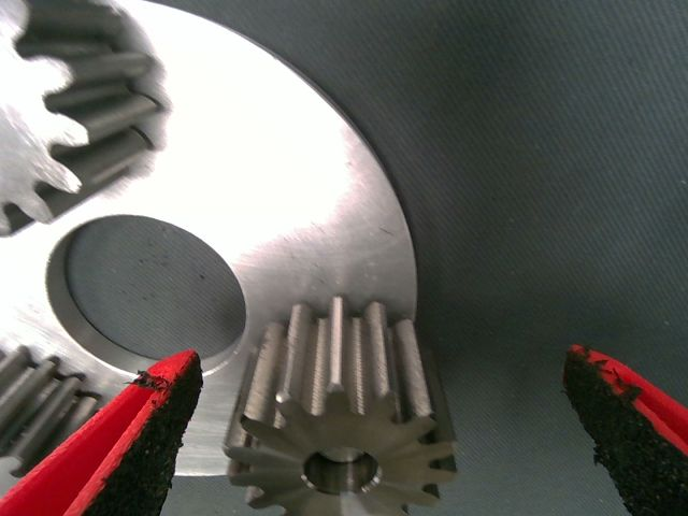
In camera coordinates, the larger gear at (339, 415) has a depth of 7.9 centimetres.
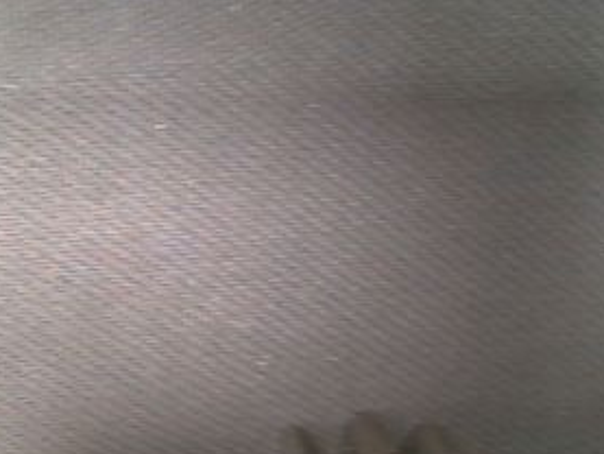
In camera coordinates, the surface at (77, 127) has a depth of 8.5 centimetres.
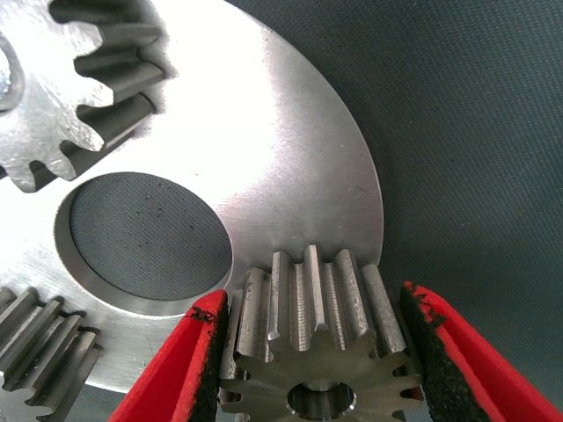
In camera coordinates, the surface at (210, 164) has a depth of 8.6 centimetres.
